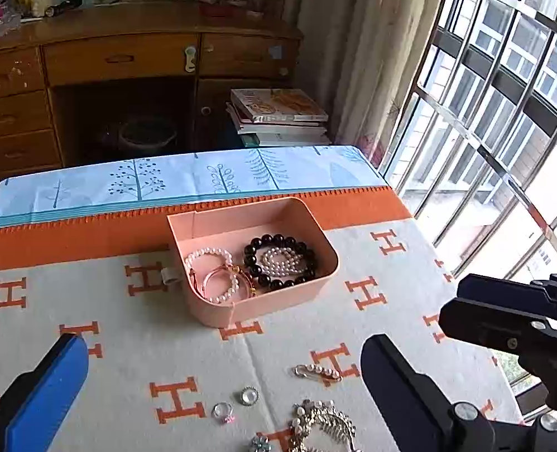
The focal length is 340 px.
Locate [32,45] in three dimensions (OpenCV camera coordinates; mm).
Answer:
(-696, -558, 717)

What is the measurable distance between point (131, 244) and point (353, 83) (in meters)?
0.706

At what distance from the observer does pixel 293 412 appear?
1.010ft

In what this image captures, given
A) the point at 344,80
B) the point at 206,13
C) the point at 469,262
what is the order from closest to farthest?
the point at 469,262, the point at 344,80, the point at 206,13

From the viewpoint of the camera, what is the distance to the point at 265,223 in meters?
0.467

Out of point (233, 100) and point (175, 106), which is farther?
point (175, 106)

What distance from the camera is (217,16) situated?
102.4 cm

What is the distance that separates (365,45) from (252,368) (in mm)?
778

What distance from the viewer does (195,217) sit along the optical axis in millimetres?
400

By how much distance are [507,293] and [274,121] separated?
83.2 centimetres

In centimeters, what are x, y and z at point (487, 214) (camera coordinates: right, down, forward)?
(132.9, -8.9, 187.6)

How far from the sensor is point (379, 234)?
20.12 inches

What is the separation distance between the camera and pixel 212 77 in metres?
1.047

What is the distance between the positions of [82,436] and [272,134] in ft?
2.806

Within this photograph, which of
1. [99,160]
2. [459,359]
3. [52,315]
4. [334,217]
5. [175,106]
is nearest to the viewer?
[52,315]

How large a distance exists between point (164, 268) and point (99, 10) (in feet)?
3.990

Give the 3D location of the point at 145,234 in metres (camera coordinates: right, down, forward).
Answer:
(-0.170, 0.010, 0.416)

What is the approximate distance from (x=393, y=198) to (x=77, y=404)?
55.6cm

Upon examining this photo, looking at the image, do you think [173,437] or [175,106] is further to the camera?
[175,106]

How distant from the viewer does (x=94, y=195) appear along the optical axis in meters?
0.443

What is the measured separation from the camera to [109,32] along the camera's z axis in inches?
31.79

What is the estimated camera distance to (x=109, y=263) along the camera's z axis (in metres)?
0.373

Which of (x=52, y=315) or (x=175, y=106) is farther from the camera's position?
(x=175, y=106)
